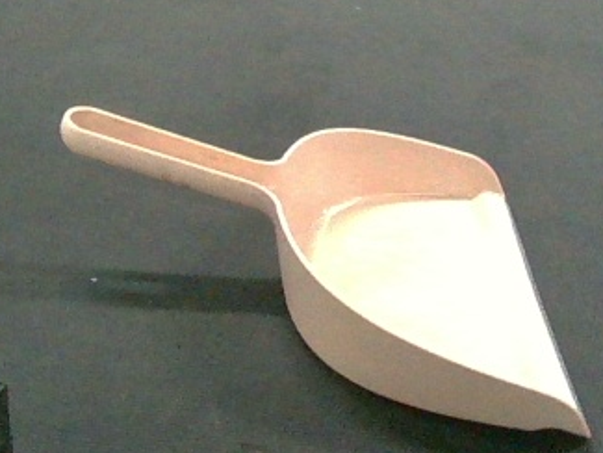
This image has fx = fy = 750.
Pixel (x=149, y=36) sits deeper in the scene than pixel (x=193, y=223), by 334 millimetres.
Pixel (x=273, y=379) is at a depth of 391 millimetres.
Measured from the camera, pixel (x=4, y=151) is 580 millimetres away.
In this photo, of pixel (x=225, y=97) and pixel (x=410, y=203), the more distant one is pixel (x=225, y=97).
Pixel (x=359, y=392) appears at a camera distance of 387 millimetres.
